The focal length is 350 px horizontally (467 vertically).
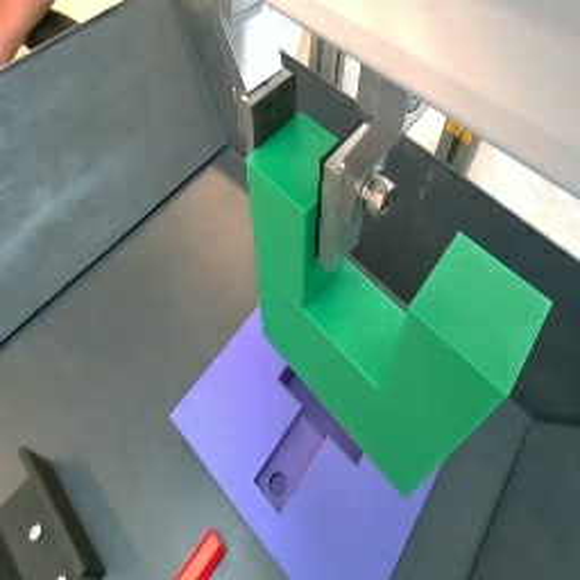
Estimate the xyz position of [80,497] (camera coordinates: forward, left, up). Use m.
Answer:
(0.380, 0.220, -0.169)

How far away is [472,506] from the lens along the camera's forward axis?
37.8 cm

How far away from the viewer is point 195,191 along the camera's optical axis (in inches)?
22.30

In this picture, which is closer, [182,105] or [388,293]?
[388,293]

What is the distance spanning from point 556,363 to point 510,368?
1.133 feet

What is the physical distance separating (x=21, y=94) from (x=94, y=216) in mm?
140

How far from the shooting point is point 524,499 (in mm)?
360

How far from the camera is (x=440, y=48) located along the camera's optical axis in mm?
61

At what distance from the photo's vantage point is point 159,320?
470mm

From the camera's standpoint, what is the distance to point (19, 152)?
455mm

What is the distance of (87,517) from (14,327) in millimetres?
220

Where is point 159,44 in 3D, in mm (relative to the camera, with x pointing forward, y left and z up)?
(542, 191, 285)

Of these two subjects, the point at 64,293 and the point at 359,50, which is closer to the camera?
the point at 359,50

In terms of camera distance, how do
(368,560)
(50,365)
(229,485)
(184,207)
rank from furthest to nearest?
1. (184,207)
2. (50,365)
3. (229,485)
4. (368,560)

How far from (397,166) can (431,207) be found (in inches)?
2.05

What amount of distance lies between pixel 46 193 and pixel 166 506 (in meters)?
0.347

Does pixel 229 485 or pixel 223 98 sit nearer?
pixel 229 485

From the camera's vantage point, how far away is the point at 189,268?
0.505 m

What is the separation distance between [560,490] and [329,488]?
0.230 meters

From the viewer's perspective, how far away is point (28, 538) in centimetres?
35.8

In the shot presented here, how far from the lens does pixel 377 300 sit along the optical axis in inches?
6.34

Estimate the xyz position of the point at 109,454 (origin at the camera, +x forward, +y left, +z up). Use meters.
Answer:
(0.399, 0.197, -0.140)

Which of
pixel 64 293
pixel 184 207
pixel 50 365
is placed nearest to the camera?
pixel 50 365
